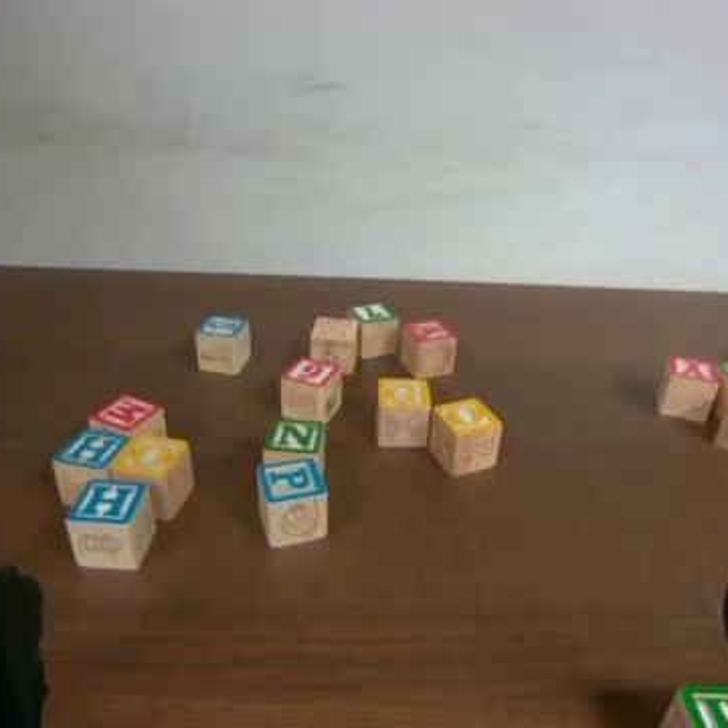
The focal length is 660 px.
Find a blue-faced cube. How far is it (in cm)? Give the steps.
Location: (108, 518)
Opposite edges: (67, 522), (154, 527)
Size in the image = √((154 - 67)² + (527 - 522)²) = 87 px
True size ≈ 4.0 cm
Distance from the camera = focal length × true size / size in the image = 660 × 4.0 / 87 = 30.3 cm
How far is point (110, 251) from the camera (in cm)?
61.5
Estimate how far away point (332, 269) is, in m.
0.623
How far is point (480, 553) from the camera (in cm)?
33.0
